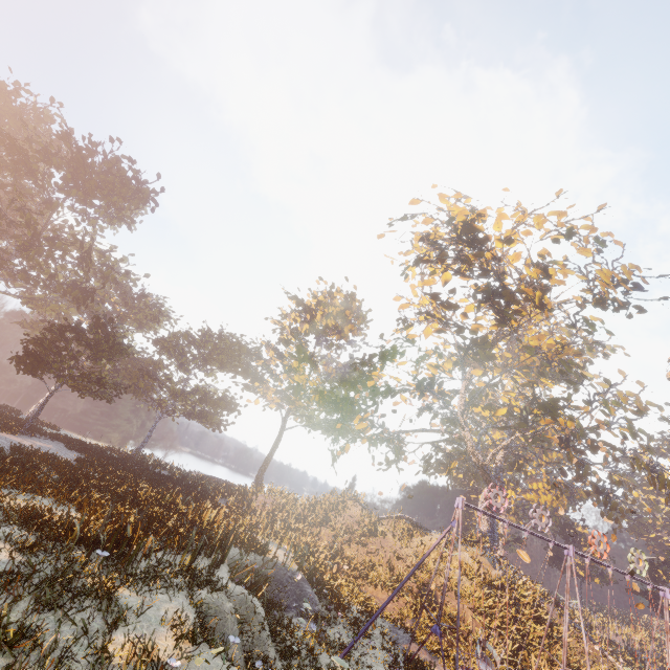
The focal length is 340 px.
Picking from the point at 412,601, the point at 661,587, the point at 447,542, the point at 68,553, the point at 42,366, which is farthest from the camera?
the point at 447,542

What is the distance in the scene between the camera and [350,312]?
5088cm

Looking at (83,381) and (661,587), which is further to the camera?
(83,381)

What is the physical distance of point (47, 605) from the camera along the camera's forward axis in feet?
18.9

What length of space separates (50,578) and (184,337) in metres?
38.6

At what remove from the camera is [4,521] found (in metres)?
8.40

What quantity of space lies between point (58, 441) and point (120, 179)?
1052 inches

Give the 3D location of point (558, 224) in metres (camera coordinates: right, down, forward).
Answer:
(13.41, -6.62, 20.09)

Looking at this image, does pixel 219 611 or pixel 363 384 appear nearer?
pixel 219 611

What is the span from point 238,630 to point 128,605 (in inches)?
127

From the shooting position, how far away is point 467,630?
1797 cm

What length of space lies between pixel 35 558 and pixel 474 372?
2655 centimetres

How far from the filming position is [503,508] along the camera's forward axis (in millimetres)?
14547

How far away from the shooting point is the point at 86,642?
5.43 meters

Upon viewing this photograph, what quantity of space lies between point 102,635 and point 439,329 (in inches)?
945

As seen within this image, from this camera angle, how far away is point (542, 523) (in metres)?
14.9

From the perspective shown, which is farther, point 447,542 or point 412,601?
point 447,542

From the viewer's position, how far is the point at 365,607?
1623cm

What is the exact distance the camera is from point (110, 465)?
21719mm

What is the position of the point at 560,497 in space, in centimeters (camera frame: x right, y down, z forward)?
(3327, 2401, 4941)

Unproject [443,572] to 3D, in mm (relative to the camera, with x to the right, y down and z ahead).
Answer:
(6888, 15074, 21297)

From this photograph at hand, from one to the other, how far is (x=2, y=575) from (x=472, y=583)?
24.2m

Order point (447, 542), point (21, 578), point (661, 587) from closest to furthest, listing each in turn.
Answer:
point (21, 578) → point (661, 587) → point (447, 542)
